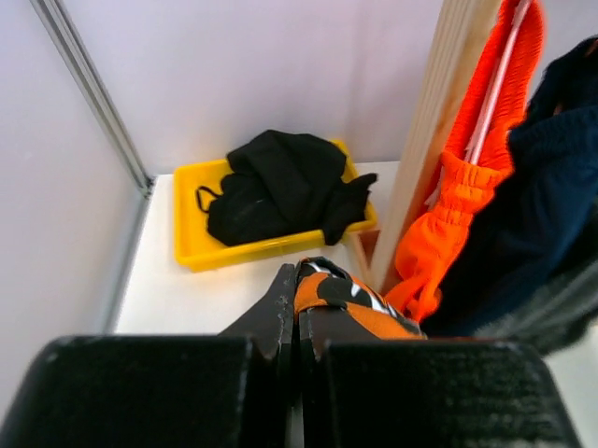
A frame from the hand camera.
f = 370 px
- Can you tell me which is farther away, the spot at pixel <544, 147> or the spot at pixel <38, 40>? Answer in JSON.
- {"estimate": "spot at pixel <38, 40>"}
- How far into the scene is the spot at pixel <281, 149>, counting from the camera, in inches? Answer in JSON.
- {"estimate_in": 29.0}
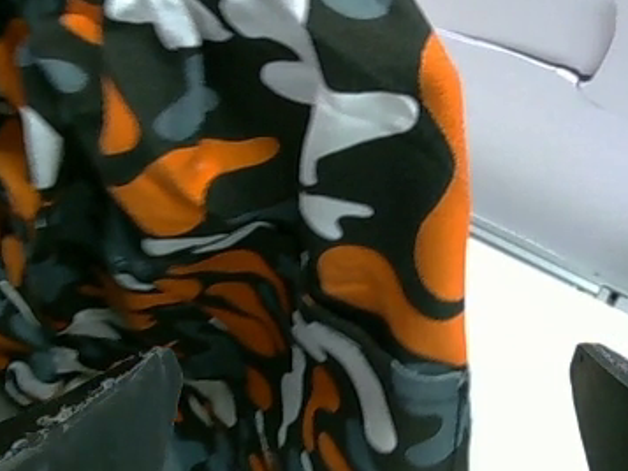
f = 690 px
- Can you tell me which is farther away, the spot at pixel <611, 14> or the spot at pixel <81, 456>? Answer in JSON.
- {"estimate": "spot at pixel <611, 14>"}
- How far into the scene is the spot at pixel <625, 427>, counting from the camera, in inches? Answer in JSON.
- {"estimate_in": 4.4}
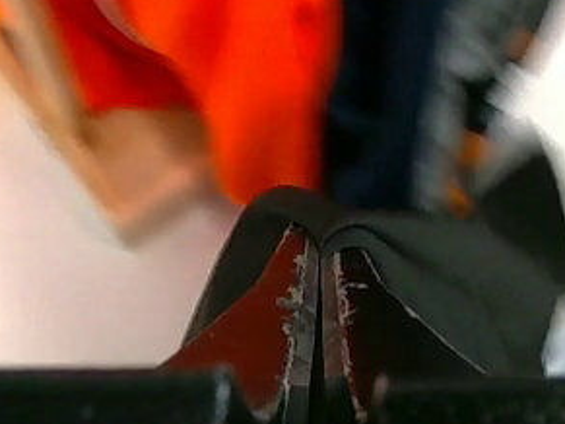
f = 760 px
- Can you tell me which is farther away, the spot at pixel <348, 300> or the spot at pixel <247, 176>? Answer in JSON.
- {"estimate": "spot at pixel <247, 176>"}
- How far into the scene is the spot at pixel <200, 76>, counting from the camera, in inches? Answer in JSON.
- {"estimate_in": 17.0}
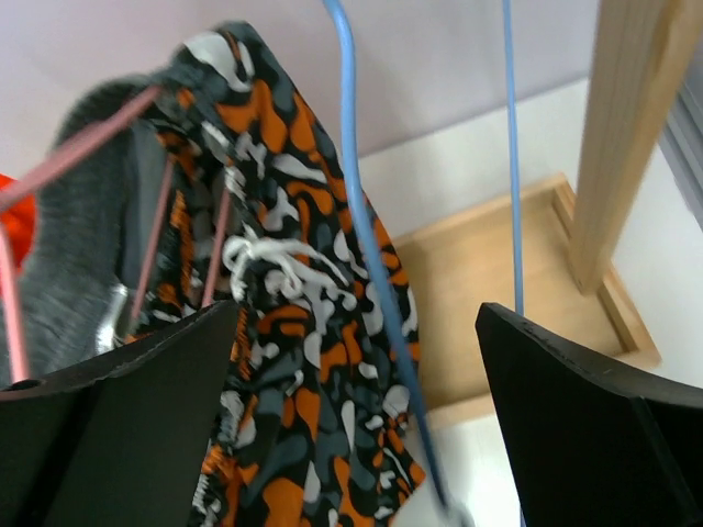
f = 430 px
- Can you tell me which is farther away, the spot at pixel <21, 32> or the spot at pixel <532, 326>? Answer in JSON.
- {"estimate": "spot at pixel <21, 32>"}
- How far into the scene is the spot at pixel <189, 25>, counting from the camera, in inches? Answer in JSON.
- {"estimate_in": 18.9}
